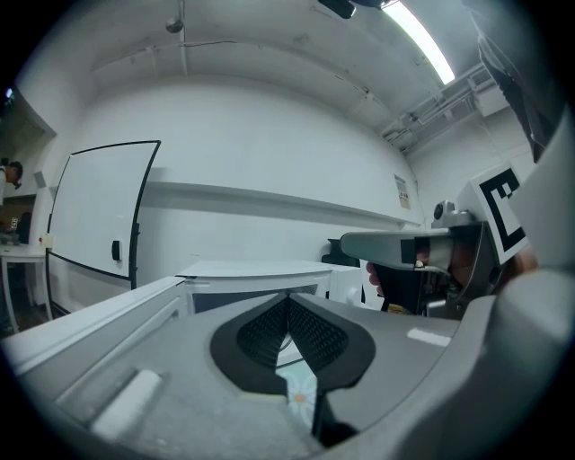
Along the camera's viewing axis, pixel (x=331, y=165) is 1.30 metres out.
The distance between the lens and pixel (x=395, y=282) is 0.11 metres.
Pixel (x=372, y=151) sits 1.70 metres from the camera.
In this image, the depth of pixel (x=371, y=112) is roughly 1.56 metres.
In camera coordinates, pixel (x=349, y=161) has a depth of 1.43 metres.
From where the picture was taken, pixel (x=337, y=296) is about 0.32 metres away.
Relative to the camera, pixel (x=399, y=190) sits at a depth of 1.82 metres.
